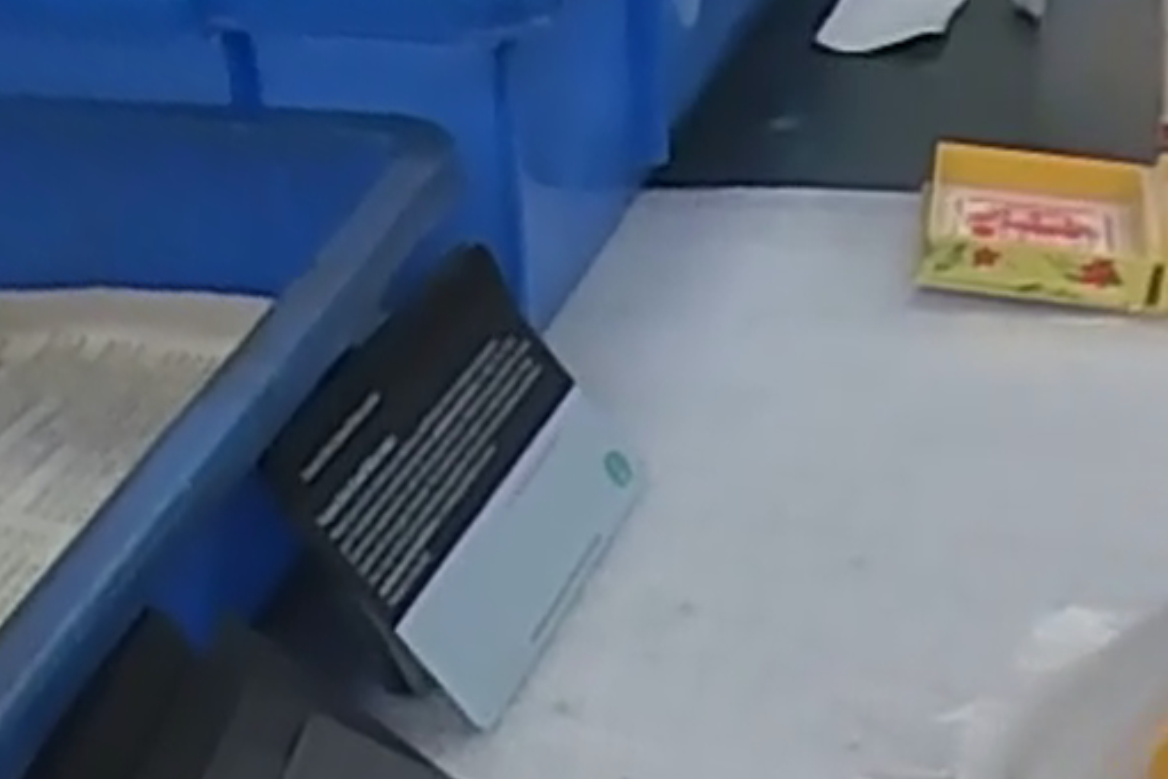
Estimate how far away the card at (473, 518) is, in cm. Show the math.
Opposite edges: (349, 351), (552, 637)
Actual size ≈ 6.8 cm
Size in the image = √((552 - 349)² + (637 - 351)²) = 351 px
Focal length ≈ 1750 px
Distance = focal length × actual size / size in the image = 1750 × 6.8 / 351 = 33.9 cm
